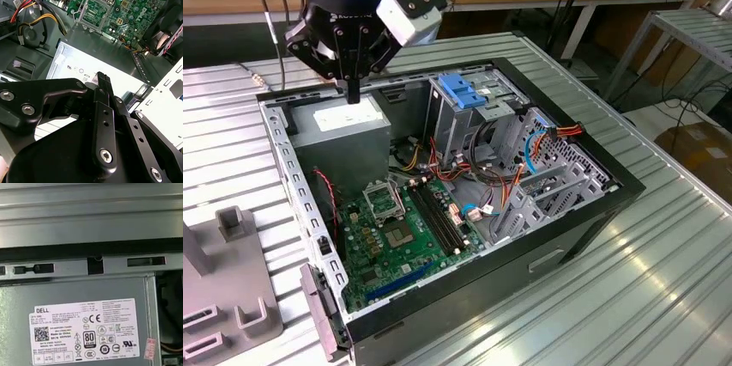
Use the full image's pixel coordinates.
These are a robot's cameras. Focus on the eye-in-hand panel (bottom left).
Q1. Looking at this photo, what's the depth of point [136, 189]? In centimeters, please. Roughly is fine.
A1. 40 centimeters from the camera.

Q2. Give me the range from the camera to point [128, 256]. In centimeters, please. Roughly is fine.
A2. That's 21 centimeters.

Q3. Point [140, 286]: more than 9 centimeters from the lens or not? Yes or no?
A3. Yes

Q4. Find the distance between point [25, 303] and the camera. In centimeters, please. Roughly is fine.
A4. Around 21 centimeters.

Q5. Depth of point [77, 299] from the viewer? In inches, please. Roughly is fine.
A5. Roughly 8 inches.

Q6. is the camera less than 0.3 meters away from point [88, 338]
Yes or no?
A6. Yes

